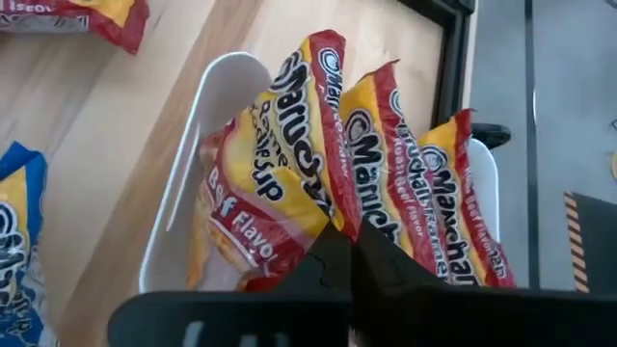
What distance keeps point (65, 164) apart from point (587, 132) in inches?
104.46

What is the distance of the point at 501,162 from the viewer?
1.642 metres

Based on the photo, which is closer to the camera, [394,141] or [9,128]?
[394,141]

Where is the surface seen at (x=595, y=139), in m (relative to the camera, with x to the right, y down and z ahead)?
(1.832, -0.235, 2.006)

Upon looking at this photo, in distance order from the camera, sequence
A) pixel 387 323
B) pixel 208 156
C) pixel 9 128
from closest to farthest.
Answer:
pixel 387 323, pixel 208 156, pixel 9 128

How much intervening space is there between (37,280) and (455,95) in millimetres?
342

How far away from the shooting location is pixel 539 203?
1668mm

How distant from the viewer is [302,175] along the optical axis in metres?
0.117

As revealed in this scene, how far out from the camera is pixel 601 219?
5.841 ft

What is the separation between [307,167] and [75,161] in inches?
6.47

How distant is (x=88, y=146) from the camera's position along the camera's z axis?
0.650ft

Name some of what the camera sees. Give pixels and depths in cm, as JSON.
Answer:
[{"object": "bin", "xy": [217, 92], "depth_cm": 17.0}, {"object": "maroon packet", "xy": [255, 198], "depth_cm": 12.5}]

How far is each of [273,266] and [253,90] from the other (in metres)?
0.111

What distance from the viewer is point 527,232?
5.182 ft

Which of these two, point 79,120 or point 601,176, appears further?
point 601,176

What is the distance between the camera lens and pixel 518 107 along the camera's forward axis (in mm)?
1805

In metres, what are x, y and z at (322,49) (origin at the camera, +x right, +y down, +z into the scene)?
(0.005, -0.057, 0.142)

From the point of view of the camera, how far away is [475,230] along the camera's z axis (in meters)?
0.174
